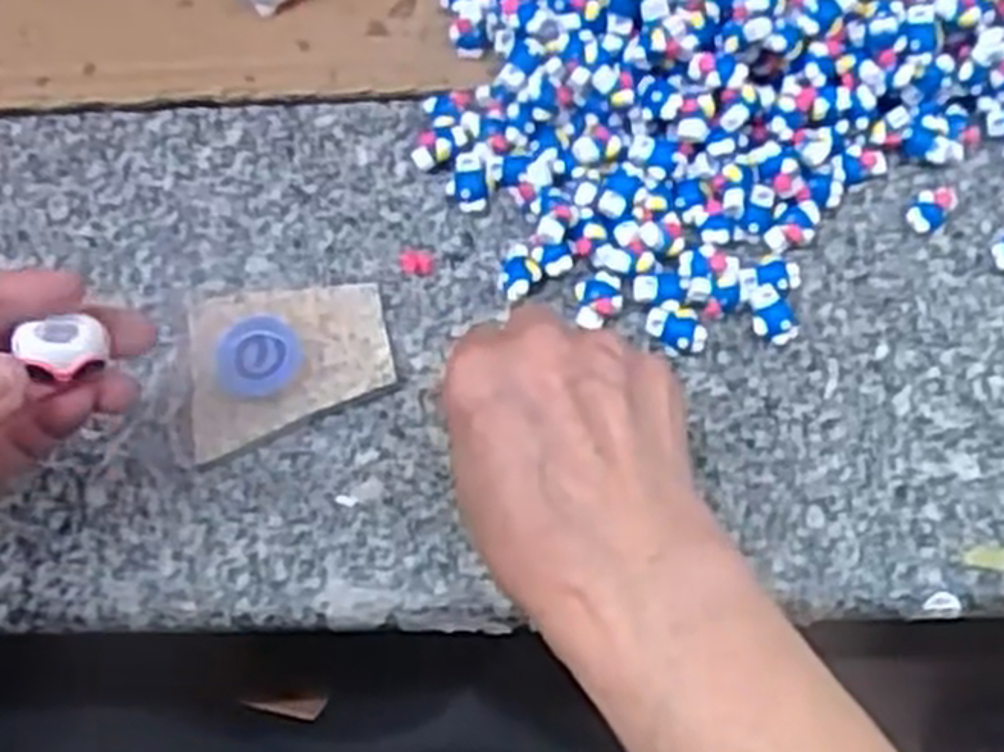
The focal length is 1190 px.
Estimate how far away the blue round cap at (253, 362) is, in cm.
43.4
